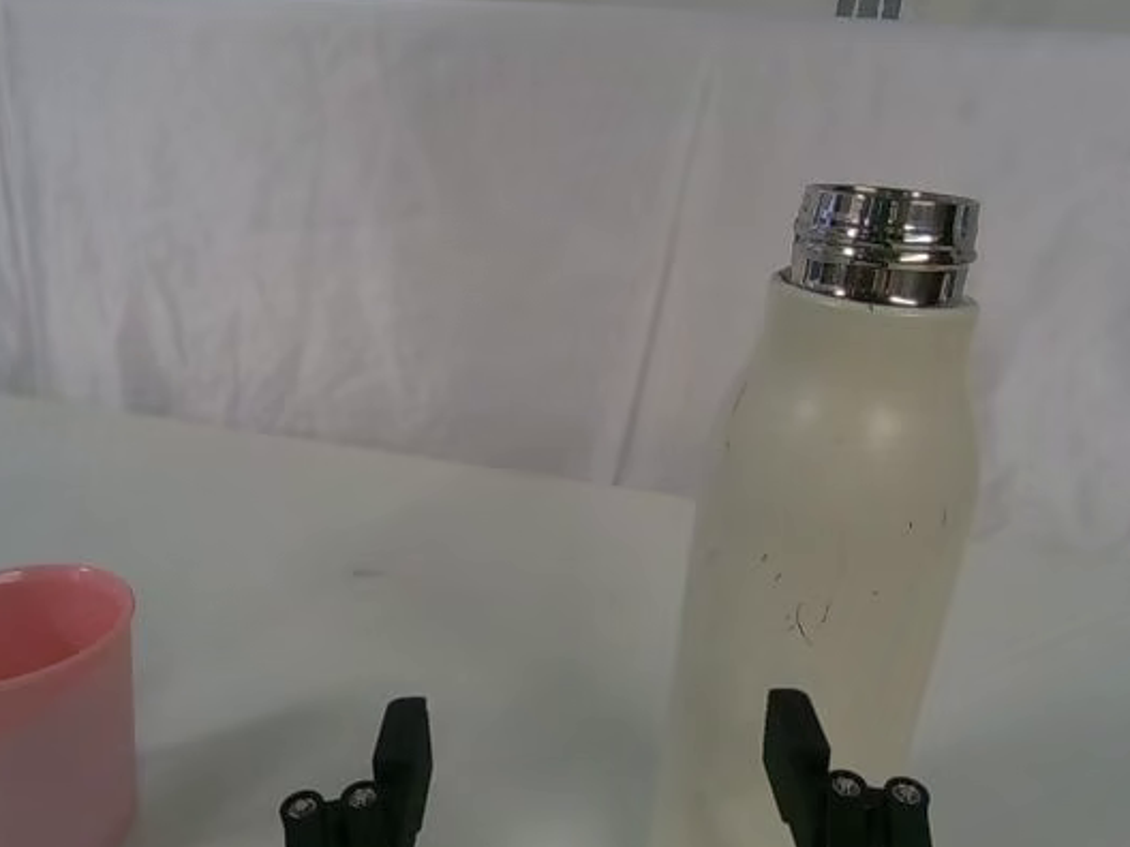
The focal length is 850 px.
Distance (the thermos at <833, 582>, the cup lid at <887, 249>) (cm):
7.5
the cup lid at <887, 249> span (cm):
3.8
distance camera to the cup lid at <887, 249> (cm):
17.5
the cup lid at <887, 249> width estimate (cm):
2.4
the thermos at <833, 582> depth estimate (cm):
19.4
